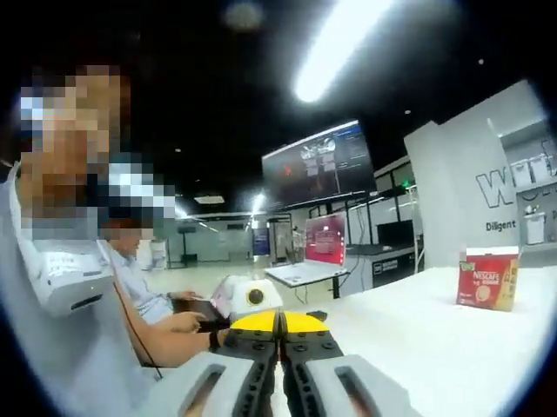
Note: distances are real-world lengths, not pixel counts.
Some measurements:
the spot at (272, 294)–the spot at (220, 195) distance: 4.9 m.
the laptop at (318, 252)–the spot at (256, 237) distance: 4.0 m.
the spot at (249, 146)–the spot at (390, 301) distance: 3.0 m.
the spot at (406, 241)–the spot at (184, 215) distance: 5.2 m.
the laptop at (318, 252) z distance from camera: 0.9 m.
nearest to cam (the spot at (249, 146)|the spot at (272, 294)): The spot at (272, 294).
